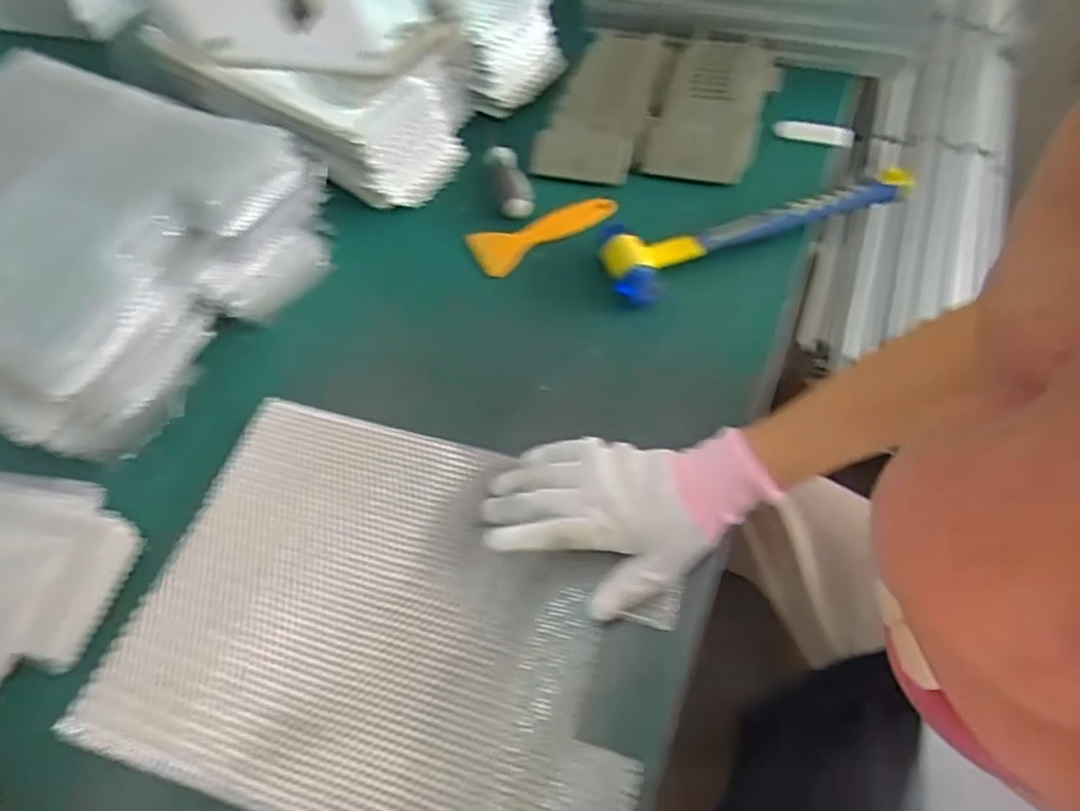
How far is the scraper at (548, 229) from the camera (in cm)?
62.3
